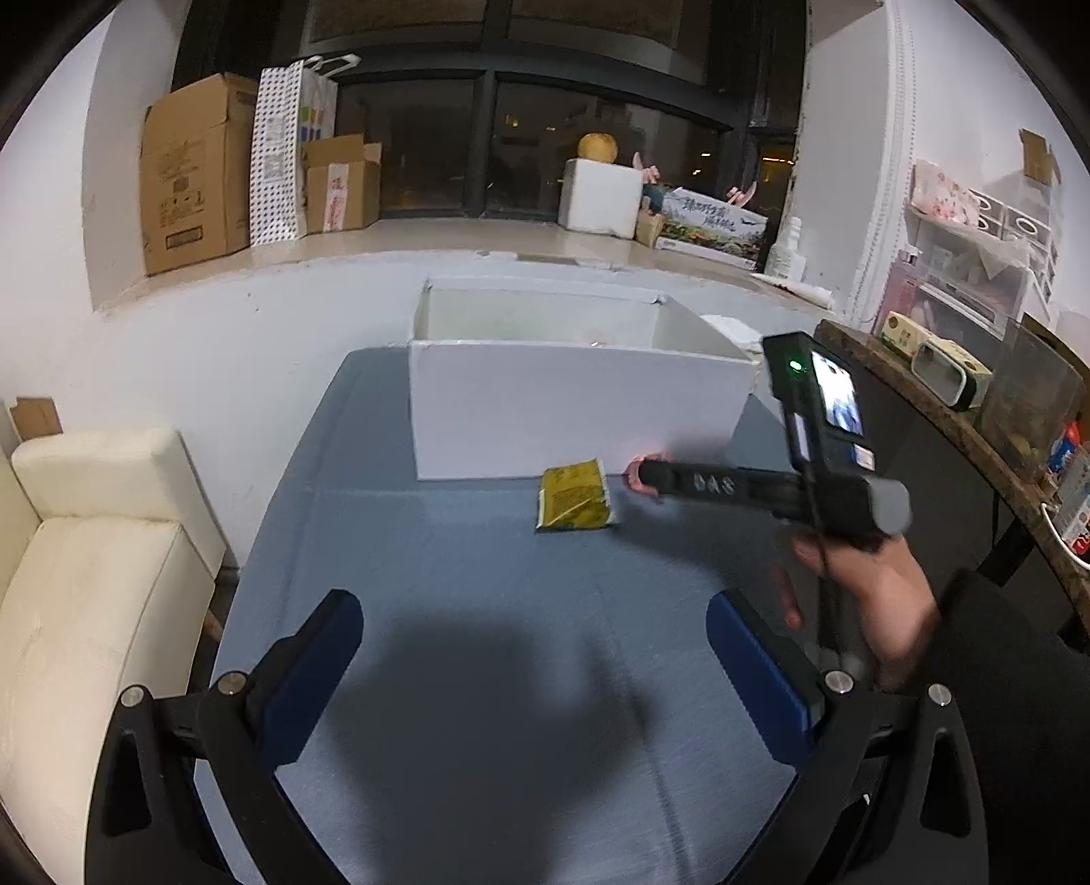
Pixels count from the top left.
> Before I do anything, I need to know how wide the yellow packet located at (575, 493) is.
Approx. 5.1 cm
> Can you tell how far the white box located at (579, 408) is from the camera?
Approx. 31.0 cm
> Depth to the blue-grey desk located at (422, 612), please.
Approx. 23.7 cm
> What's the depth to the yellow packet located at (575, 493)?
Approx. 29.7 cm
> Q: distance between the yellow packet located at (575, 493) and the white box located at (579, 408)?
Approx. 6.4 cm
